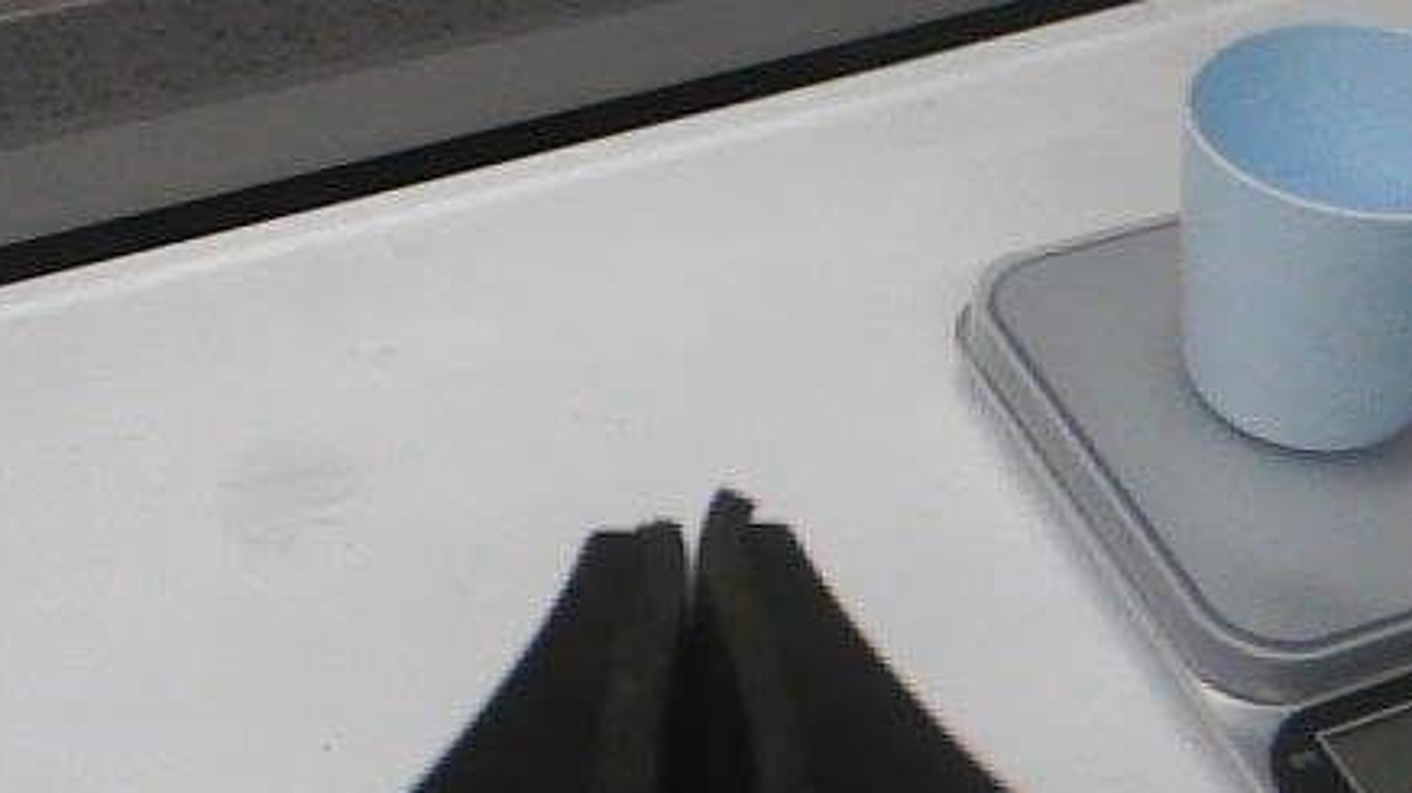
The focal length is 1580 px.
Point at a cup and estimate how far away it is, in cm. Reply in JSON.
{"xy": [1355, 160], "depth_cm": 39.4}
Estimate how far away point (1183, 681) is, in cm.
37.1
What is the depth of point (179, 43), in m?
0.501
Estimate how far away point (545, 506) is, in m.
0.444
